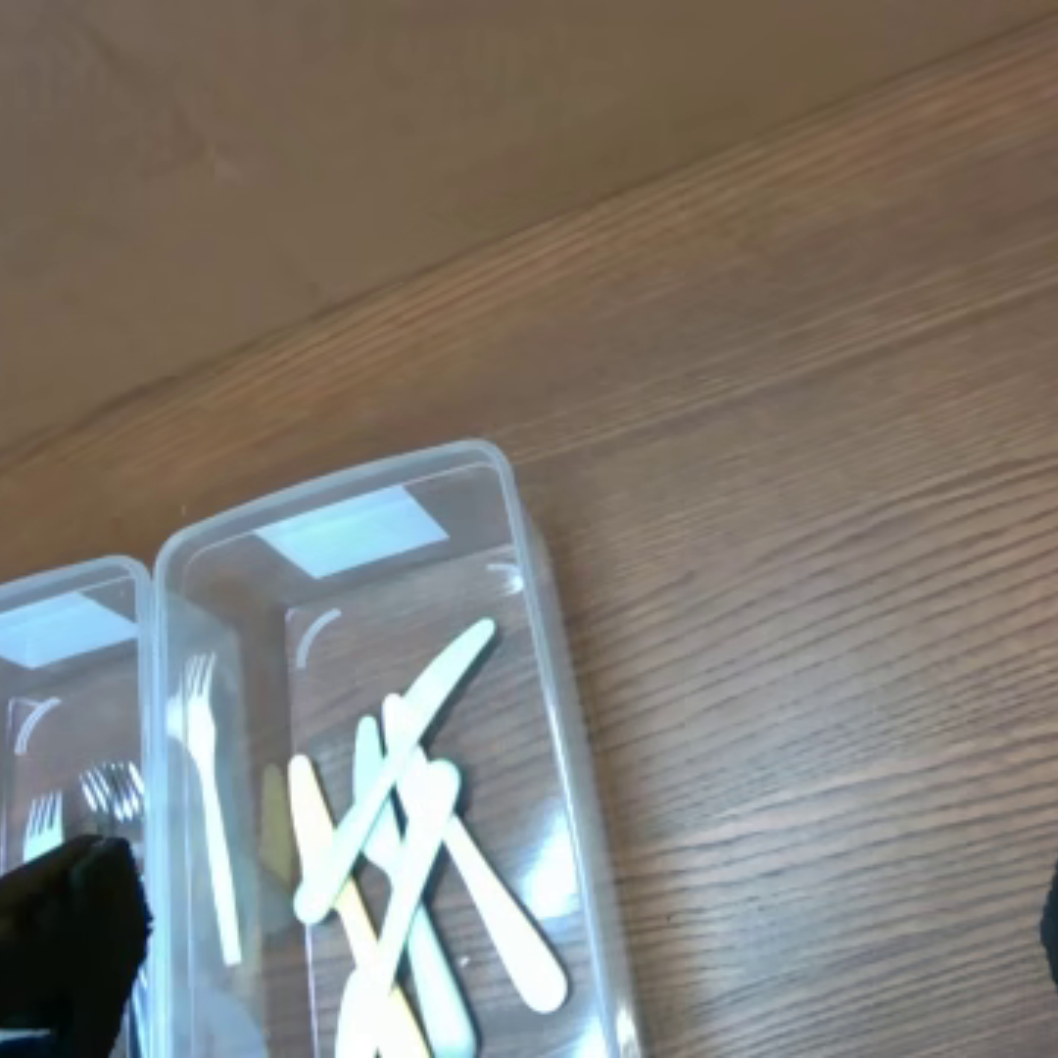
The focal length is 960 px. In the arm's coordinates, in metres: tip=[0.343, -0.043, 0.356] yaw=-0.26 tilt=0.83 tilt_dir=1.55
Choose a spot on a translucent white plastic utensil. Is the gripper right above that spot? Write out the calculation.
Translucent white plastic utensil: at (536, 971)
Where the gripper would land: (788, 889)
Error right in the picture: about -0.115 m
Error up in the picture: about -0.037 m
Picture right, in the arm's axes = (cos(yaw), sin(yaw)) = (cos(-0.26), sin(-0.26)) = (0.966, -0.257)
Picture up, in the arm's axes = (-sin(yaw), cos(yaw)) = (0.257, 0.966)
Move = error right * picture right + error up * picture up = -0.115 * (0.966, -0.257) + (-0.037) * (0.257, 0.966) = (-0.121, -0.006) m
New position = tip + move = (0.343, -0.043) + (-0.121, -0.006) = (0.222, -0.049) m
Length of the move = sqrt((-0.121)^2 + (-0.006)^2) = 0.121 m
Lined up (within 0.02 m)? 0.121 >= 0.02, so no
